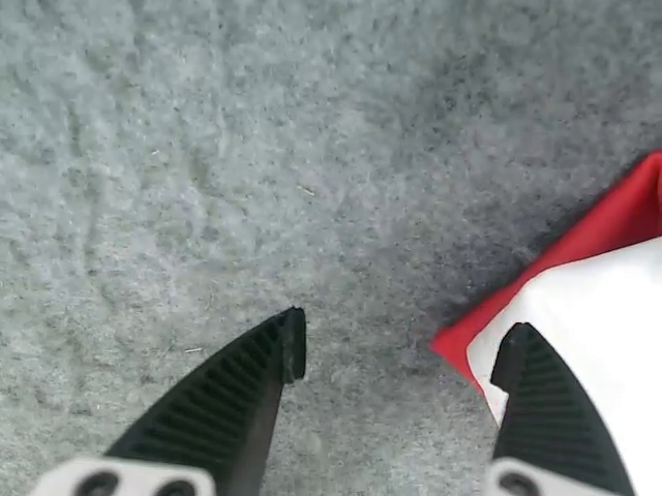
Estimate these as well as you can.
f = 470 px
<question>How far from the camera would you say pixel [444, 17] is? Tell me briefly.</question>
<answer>The distance between the lens and pixel [444, 17] is 0.141 meters.</answer>
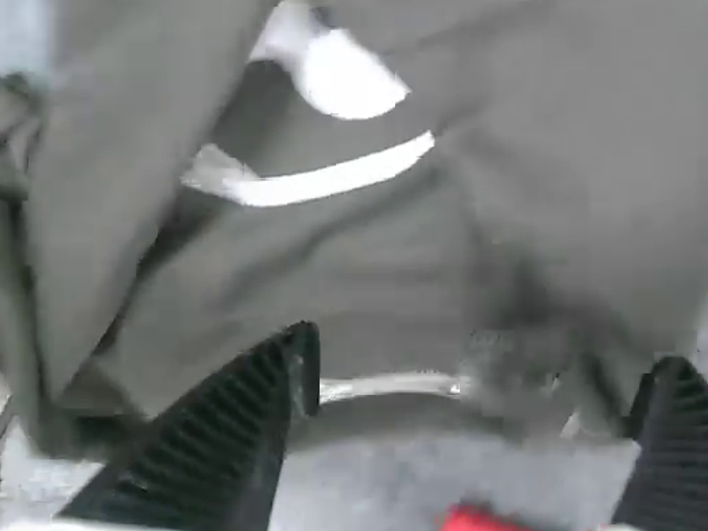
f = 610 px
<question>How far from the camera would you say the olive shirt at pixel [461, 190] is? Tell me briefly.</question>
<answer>The distance between the lens and the olive shirt at pixel [461, 190] is 0.187 meters.</answer>
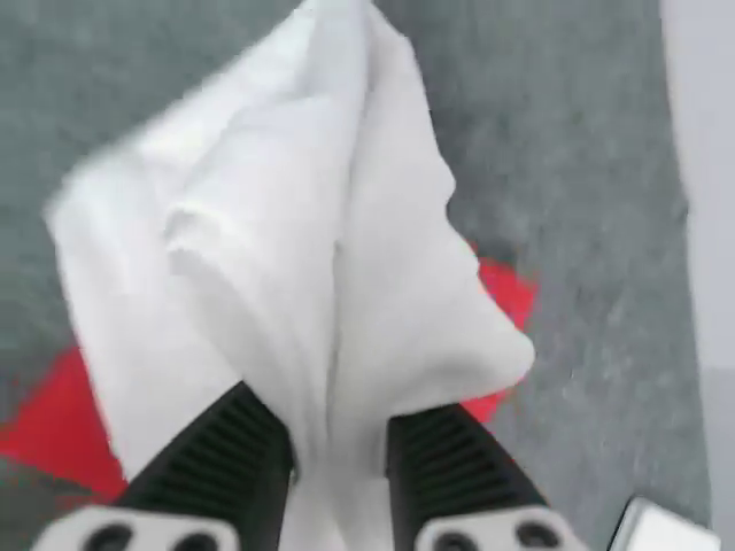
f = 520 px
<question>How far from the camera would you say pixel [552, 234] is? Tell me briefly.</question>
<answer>The distance between the lens and pixel [552, 234] is 0.250 meters.</answer>
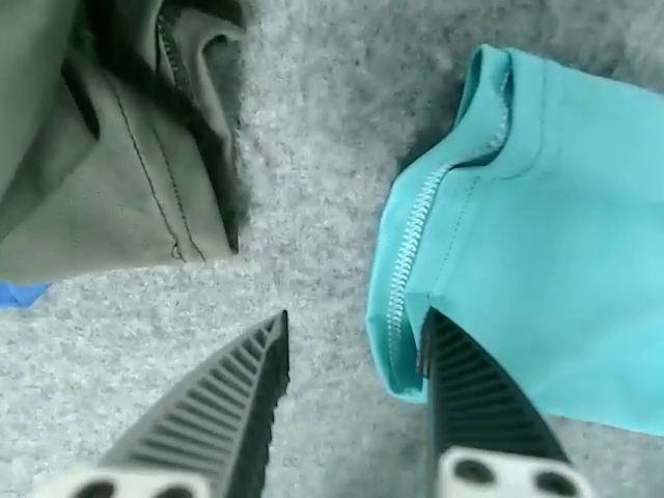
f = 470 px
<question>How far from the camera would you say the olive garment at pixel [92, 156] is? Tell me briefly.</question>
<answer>The distance between the lens and the olive garment at pixel [92, 156] is 0.135 meters.</answer>
